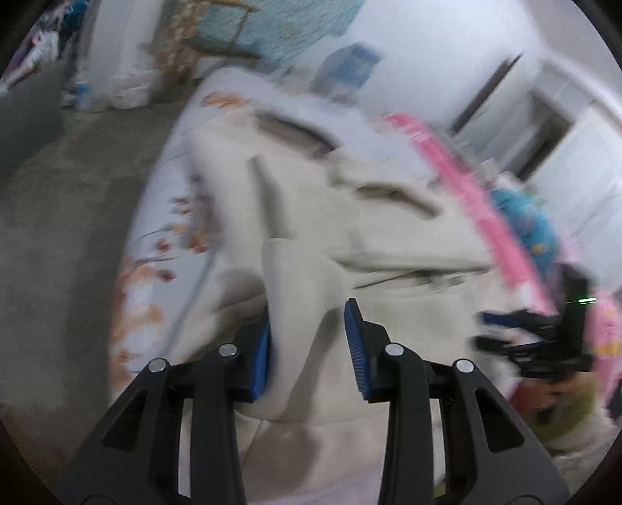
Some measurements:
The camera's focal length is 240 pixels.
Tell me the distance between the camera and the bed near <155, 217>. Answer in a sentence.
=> I'd estimate 14.7cm.
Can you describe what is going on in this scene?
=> A black gripper with blue pads on its jaws is at a cream garment lying on a bed with a patterned cover, and a fold of the cloth is raised near the jaws. On the right, a second black gripper with blue pads is held up by a hand. The room has pale walls and a grey floor, and much of the picture is blurred.
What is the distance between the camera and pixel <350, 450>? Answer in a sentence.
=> The depth is 10.8cm.
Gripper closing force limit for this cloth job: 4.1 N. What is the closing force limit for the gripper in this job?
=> 4.1 N
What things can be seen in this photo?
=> A cream garment, a bed with a patterned cover, pink and blue cloth, two black grippers with blue pads, part of a person's hand, a grey floor and pale walls.
